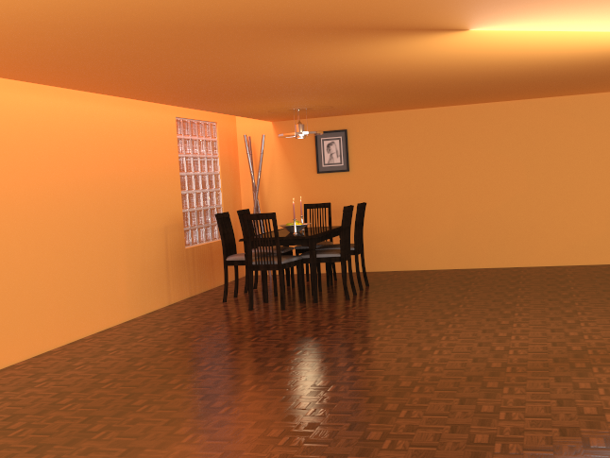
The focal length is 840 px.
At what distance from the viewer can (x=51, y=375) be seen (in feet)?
15.9

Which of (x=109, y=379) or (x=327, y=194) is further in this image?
(x=327, y=194)

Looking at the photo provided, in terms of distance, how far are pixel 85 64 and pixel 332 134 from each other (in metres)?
5.06

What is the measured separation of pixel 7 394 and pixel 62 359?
0.87 m

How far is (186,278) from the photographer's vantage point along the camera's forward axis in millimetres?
7922

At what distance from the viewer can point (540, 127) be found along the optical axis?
8.62 meters

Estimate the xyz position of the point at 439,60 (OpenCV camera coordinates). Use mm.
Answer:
(819, -1024, 5164)

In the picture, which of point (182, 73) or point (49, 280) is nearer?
point (182, 73)

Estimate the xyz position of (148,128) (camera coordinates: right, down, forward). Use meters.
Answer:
(-1.37, -0.87, 7.29)

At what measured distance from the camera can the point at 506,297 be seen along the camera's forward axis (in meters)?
6.76

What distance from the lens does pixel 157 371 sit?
15.7 feet

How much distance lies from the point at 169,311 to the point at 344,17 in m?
4.15

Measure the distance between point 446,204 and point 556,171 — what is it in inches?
45.4

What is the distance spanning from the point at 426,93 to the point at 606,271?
8.18ft

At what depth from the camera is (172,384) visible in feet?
14.6

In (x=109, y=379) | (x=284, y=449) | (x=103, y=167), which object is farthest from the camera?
(x=103, y=167)

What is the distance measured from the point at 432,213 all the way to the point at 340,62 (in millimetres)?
4262

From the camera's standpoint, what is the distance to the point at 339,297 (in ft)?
24.0

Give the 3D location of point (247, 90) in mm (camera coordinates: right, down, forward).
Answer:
(-412, -996, 6029)

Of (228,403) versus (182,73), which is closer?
(228,403)

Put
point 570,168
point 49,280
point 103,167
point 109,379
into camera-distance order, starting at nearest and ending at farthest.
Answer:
point 109,379, point 49,280, point 103,167, point 570,168

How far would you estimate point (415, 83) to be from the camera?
20.9ft

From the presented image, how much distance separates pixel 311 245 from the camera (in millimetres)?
7058
